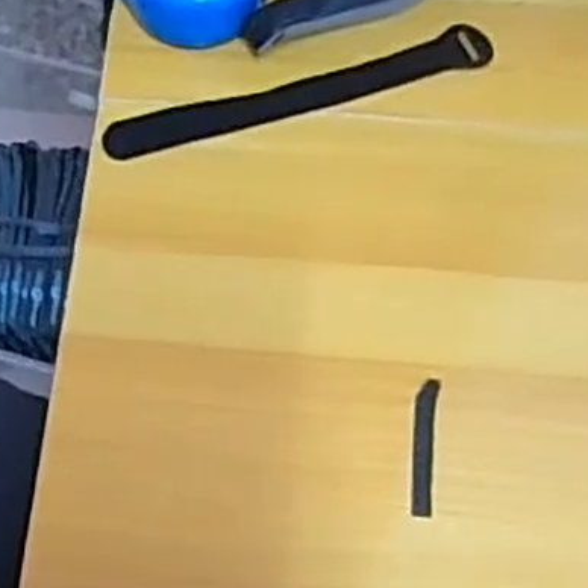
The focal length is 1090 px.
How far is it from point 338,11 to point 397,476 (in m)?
0.241

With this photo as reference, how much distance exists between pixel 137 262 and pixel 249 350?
0.064 m

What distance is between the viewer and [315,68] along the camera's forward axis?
550 millimetres

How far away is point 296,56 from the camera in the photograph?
54.7 centimetres

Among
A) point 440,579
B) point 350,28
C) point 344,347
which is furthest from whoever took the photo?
point 350,28

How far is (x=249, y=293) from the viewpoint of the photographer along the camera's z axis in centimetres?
48.9

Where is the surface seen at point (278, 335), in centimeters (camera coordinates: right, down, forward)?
(-0.7, 1.9, 48.2)

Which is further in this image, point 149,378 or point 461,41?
point 461,41

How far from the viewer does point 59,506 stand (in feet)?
1.414

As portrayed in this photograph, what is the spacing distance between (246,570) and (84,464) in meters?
0.080

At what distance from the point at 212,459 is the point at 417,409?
89 mm

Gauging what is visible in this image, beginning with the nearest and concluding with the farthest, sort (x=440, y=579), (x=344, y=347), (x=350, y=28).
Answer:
(x=440, y=579) < (x=344, y=347) < (x=350, y=28)

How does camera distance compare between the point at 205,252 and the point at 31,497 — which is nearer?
the point at 31,497

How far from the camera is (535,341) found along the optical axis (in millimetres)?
483

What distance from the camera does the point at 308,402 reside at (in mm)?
466

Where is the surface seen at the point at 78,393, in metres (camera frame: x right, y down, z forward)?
(-0.091, 0.042, 0.455)

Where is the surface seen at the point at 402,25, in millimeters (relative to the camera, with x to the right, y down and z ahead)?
(54, -134, 564)

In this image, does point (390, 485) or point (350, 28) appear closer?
point (390, 485)

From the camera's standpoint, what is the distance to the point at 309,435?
1.501 ft

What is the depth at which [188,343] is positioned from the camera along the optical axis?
0.474 meters

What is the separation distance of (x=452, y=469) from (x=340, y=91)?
204 millimetres

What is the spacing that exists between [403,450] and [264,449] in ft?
0.190

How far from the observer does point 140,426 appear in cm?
45.1
